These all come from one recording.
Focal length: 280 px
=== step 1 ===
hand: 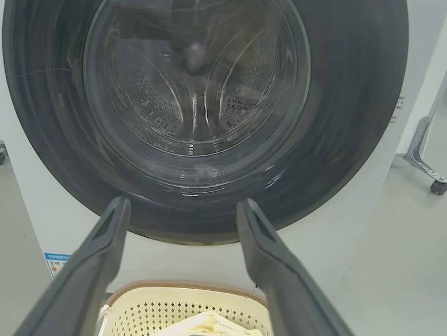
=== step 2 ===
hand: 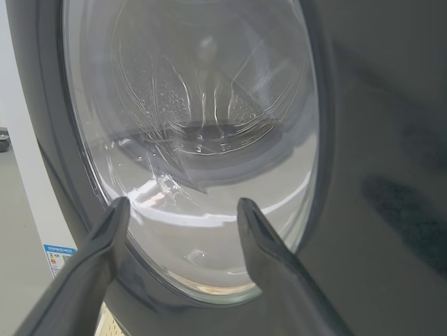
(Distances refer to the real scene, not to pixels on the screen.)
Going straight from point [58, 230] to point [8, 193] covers 49 cm.
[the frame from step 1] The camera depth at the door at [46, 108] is 34 cm.
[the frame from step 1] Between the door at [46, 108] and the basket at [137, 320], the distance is 38 cm.
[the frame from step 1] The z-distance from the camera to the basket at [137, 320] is 47 cm.
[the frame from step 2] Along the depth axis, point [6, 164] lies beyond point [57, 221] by 46 cm.
